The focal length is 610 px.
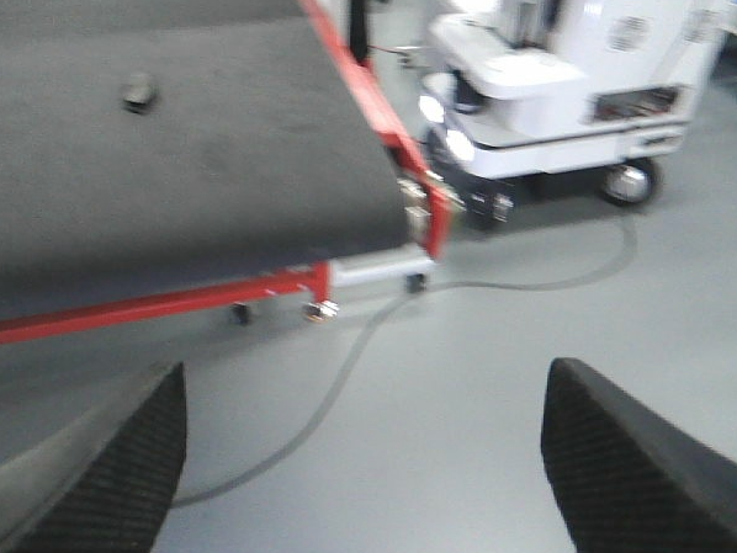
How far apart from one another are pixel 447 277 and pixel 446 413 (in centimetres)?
47.4

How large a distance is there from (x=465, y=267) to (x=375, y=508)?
31.33 inches

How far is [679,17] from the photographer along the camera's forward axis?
5.309 ft

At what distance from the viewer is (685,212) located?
210.4cm

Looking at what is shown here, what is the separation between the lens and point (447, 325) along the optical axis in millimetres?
1636

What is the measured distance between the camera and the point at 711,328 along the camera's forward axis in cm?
141.5

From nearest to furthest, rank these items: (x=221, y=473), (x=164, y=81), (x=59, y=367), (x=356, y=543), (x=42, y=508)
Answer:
1. (x=42, y=508)
2. (x=164, y=81)
3. (x=356, y=543)
4. (x=221, y=473)
5. (x=59, y=367)

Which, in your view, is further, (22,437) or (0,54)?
(22,437)

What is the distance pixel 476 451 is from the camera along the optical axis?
1.355 m

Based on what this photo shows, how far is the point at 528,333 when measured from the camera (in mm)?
1624

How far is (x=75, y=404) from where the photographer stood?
55.76 inches

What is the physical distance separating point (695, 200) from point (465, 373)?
123.4cm

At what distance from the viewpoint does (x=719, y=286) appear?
1510mm

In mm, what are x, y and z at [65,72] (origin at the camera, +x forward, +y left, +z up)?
(870, 433, 294)

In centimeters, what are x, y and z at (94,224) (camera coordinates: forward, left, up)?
(63.0, 28.2, 5.4)

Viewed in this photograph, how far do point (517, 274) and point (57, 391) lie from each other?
1.249m

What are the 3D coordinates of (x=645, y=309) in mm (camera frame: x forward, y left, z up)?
(1451, -652, -78)

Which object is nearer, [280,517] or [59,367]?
[280,517]

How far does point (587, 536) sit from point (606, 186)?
85.09 inches

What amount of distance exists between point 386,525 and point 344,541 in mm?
87

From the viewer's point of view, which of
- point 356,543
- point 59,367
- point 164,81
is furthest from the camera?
point 59,367

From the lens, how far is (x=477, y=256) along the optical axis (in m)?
1.855
